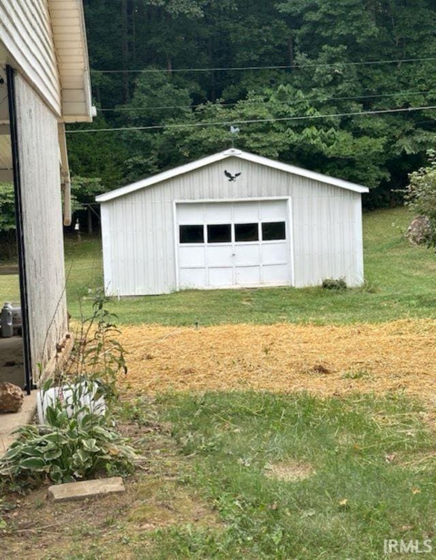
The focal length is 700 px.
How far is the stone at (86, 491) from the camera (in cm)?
357.2
